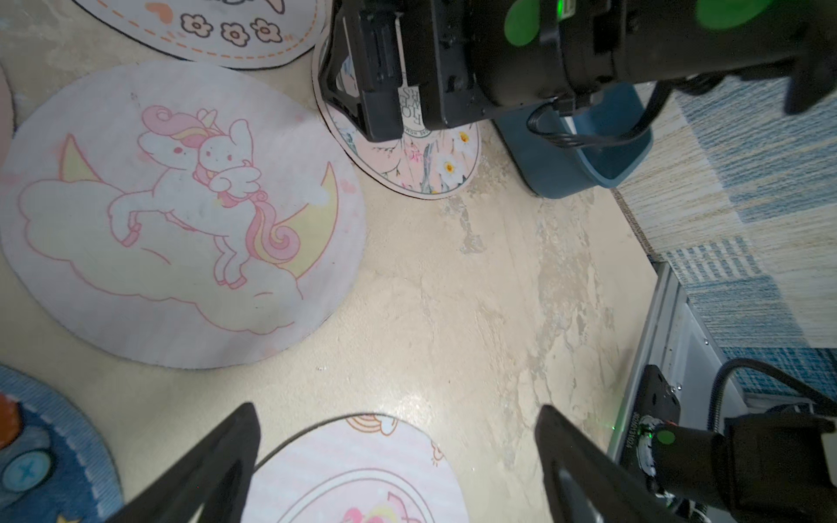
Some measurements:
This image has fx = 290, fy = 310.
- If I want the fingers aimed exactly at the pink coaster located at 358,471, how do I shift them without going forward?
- 0.028 m left, 0.100 m down
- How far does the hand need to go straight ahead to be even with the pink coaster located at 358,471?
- 0.039 m
